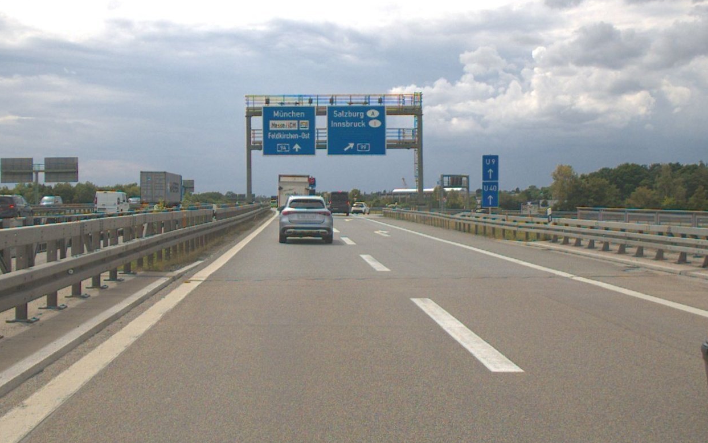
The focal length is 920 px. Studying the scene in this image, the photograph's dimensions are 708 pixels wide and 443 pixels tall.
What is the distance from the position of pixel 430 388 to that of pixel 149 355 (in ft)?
9.64

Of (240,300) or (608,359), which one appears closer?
(608,359)

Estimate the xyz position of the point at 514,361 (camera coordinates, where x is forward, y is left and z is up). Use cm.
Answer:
(880, -151, -126)

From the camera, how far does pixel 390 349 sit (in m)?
9.42

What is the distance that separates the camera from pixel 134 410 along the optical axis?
651 centimetres

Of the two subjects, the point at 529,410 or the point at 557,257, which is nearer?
the point at 529,410

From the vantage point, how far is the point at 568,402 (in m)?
7.00

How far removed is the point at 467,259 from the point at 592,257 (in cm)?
341

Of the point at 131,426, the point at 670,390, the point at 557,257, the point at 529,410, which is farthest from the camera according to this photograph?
the point at 557,257

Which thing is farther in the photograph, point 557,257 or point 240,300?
point 557,257

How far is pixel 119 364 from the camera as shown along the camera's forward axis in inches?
332

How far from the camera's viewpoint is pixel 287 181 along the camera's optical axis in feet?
212

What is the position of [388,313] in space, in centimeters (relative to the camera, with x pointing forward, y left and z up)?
(1226, -46, -115)

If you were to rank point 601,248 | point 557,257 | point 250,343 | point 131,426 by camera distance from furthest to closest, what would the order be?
point 601,248
point 557,257
point 250,343
point 131,426

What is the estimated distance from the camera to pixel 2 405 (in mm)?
6654

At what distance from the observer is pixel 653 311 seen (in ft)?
42.5

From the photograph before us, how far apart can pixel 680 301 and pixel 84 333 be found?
29.4 feet

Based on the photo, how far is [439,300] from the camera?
13993mm

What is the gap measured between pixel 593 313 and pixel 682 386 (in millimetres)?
4940

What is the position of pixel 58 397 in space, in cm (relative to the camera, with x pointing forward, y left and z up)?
(699, 226, -128)

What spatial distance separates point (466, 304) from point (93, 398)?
7507 mm

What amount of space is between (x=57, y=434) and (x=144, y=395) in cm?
120

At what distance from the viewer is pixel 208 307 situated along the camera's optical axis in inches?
497
